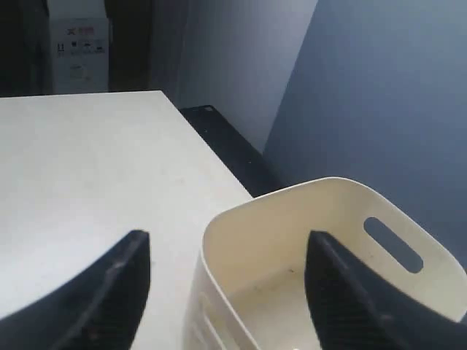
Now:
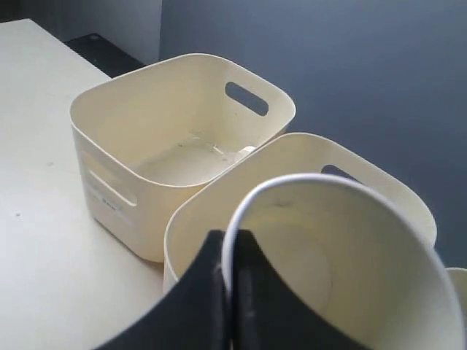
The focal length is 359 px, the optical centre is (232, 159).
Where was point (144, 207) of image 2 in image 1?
out of view
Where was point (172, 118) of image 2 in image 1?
[293, 241]
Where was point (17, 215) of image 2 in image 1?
hidden
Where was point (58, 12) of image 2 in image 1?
[180, 78]
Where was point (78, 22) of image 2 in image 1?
[196, 91]
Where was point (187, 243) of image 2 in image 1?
out of view
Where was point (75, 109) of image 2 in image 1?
[208, 235]
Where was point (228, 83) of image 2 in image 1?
[369, 218]
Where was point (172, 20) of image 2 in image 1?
[292, 111]
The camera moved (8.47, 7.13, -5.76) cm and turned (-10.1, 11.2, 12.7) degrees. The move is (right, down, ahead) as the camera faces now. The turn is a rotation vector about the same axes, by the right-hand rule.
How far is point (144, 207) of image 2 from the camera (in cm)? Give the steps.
Same point in image 1: out of view, so can't triangulate
Depth ≈ 32.8 cm
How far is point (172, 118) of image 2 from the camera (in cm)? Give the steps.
Same point in image 1: (293, 241)
Lens distortion: small
Corrected for the turn = (293, 241) rotated by (10.1, -11.2, -12.7) degrees = (231, 169)
Shift in x = 231 - 172 = 59 px
Pixels from centre = 231 - 232 = -1 px
Depth = (focal length × move right - pixels from centre × move ahead) / shift = (359 × 8.47 - (-1) × (-5.76)) / 59 = (3040.73 - 5.76) / 59 = 3034.97 / 59 = 51.4 cm
